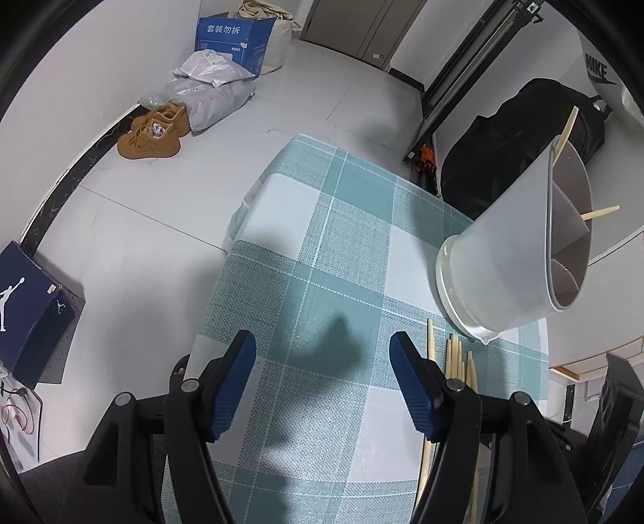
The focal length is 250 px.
How far from the camera would you say the spot at (365, 404) is? Answer: About 153 millimetres.
Say whether the spot at (347, 395) is located less than 61 millimetres from the camera that shot this. Yes or no? Answer: No.
The spot at (386, 138) nearer to the lens than the spot at (519, 267)? Yes or no? Answer: No.
How much farther from the camera is the spot at (273, 144) than the spot at (132, 244)? Answer: About 280 millimetres.
Between the spot at (365, 404) and the spot at (132, 244), how far is it? Answer: About 670 millimetres.
